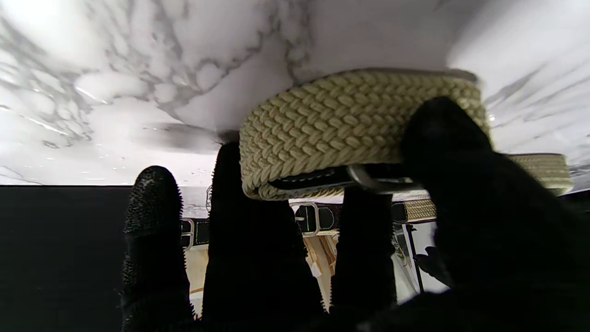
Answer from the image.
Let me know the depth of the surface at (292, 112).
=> Roughly 0.087 m from the viewpoint.
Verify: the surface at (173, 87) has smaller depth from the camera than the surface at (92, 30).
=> no
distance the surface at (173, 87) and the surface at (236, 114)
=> Approximately 0.027 m.
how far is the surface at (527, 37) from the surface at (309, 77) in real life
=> Straight line: 0.074 m.
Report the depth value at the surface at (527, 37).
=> The depth is 0.083 m.
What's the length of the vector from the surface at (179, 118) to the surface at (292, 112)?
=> I get 0.050 m.
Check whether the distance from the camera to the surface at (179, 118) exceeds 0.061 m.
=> yes
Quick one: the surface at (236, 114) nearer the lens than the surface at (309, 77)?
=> no
